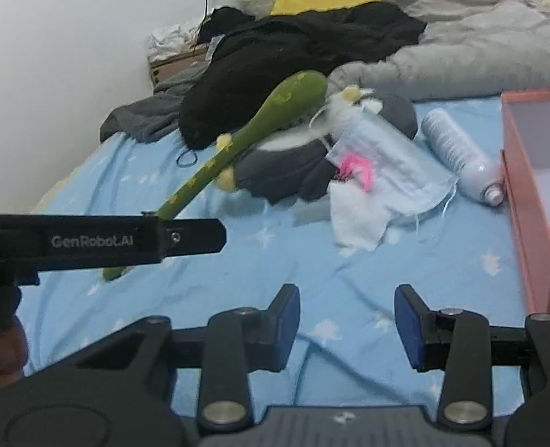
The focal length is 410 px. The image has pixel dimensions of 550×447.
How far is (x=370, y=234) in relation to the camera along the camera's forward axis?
1.608 feet

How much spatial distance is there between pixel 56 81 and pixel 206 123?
3.643ft

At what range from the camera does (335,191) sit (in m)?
0.52

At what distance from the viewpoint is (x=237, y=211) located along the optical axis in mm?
626

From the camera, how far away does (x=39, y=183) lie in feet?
4.93

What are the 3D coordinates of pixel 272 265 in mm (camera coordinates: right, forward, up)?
(-3, 496, -50)

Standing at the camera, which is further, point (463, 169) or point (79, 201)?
point (79, 201)

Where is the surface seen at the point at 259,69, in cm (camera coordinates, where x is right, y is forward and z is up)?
(-3.8, 78.7, 30.6)

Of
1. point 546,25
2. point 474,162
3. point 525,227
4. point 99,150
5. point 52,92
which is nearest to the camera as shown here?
point 525,227

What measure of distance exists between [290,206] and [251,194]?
0.06 meters

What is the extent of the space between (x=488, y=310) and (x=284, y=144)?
1.190 feet

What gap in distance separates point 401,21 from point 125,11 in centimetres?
146.8

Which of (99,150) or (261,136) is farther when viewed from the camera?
(99,150)

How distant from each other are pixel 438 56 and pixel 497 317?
1.913 feet

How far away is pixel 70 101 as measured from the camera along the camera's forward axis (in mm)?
1603

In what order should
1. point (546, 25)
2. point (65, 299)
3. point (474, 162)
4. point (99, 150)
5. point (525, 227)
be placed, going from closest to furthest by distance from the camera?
point (525, 227)
point (474, 162)
point (65, 299)
point (546, 25)
point (99, 150)

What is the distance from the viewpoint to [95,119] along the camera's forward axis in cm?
174.1

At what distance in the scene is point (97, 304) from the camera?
20.63 inches

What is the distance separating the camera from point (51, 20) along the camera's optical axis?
1.43 m

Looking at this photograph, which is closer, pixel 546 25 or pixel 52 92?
pixel 546 25

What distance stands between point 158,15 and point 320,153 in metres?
1.87

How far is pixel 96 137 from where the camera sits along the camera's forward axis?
1.76 meters

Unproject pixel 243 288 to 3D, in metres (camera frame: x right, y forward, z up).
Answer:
(-0.038, 0.482, -0.076)
